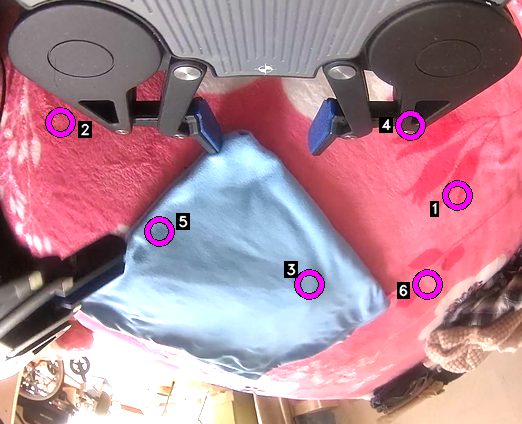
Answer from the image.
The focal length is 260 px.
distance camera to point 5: 17.4 centimetres
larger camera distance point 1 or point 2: point 1
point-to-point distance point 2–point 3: 23.9 centimetres
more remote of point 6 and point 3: point 6
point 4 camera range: 8.1 centimetres
